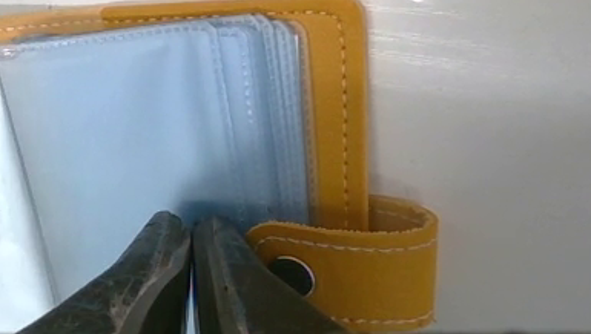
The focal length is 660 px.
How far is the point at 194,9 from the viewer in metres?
0.14

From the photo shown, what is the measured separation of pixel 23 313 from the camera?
18.6 cm

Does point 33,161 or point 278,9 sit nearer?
point 278,9

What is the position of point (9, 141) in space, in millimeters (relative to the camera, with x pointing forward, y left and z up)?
(162, 73, 6)

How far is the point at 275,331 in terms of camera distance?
8.2cm

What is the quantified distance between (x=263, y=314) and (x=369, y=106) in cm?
6.0

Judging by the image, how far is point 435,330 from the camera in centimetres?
15.2

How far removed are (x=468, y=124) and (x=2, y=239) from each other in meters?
0.13

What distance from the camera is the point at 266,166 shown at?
0.14 metres

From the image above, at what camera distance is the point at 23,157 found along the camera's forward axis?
162 mm

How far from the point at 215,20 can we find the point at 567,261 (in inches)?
3.31

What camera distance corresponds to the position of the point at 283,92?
13.6 cm

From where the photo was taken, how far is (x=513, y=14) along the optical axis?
0.12 m

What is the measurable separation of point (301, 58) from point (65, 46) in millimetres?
56

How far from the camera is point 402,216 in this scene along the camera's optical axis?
14.0cm

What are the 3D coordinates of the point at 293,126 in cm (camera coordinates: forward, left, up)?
(13.8, 0.1, 0.8)

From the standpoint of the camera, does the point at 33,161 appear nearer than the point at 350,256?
No

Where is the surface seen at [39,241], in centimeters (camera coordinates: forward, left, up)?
(17.2, 6.9, -2.0)

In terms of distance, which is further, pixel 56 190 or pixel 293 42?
pixel 56 190

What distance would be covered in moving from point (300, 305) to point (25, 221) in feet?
0.35

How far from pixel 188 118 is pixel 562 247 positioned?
7.9cm
